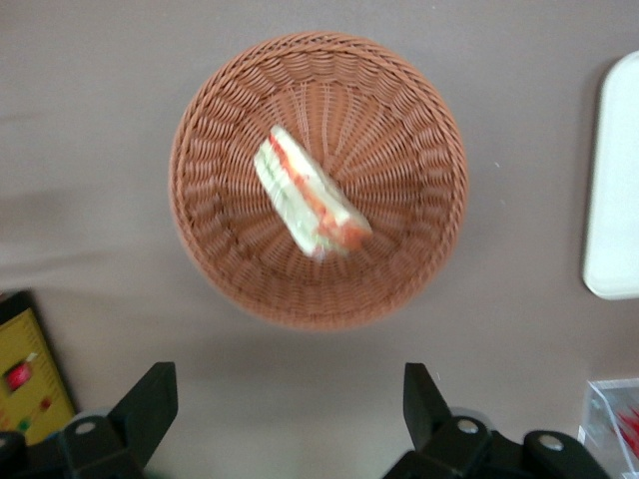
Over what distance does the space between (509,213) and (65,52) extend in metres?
0.505

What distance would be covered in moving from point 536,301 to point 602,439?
233mm

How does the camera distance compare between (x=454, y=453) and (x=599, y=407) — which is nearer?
(x=454, y=453)

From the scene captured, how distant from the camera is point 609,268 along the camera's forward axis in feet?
1.476

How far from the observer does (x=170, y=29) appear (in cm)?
38.8

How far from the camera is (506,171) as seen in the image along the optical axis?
422 millimetres

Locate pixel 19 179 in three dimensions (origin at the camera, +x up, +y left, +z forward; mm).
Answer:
(75, 344, 438)

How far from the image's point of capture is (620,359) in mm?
489

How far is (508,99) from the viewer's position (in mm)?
400

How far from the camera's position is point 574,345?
19.09 inches

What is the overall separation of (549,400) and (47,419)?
640 mm

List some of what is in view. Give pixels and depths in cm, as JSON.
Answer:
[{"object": "sandwich", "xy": [311, 205], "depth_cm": 32.4}, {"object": "basket", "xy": [399, 150], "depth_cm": 40.6}]

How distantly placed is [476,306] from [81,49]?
0.522 m

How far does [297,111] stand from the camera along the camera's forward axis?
398 millimetres

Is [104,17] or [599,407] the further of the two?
[599,407]

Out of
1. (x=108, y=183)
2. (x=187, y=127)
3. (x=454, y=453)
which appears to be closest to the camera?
(x=454, y=453)

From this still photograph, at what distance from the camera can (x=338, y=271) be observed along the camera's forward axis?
1.469ft

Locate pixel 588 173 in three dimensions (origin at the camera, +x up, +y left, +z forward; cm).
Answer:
(7.8, -29.1, 42.0)
